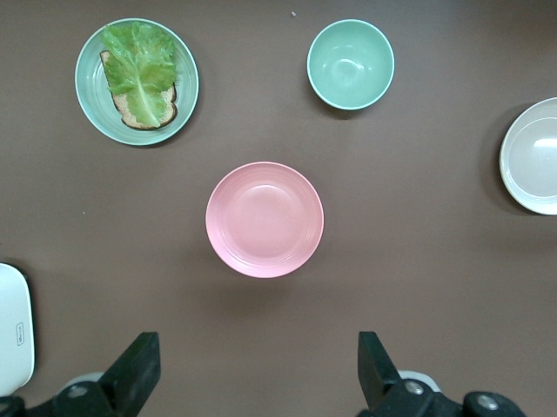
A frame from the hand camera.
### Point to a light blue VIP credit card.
No light blue VIP credit card in view, so I can't say.

### What distance is the pink plate from the robot's fingertips (mm)? Roughly is fine.
About 431 mm straight-line.

